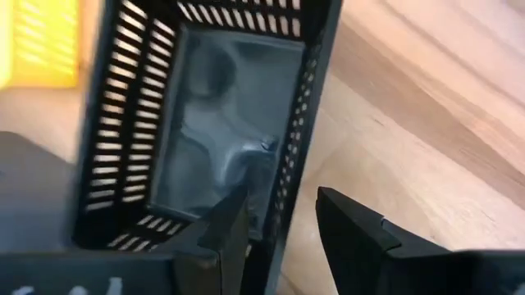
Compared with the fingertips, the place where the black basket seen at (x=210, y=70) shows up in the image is higher.
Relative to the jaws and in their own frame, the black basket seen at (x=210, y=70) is 45 mm to the left, 42 mm up and 95 mm forward.
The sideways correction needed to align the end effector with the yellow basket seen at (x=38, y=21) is 174 mm to the left.
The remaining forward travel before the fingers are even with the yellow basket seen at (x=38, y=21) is 120 mm.
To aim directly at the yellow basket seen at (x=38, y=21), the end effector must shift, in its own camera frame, up.
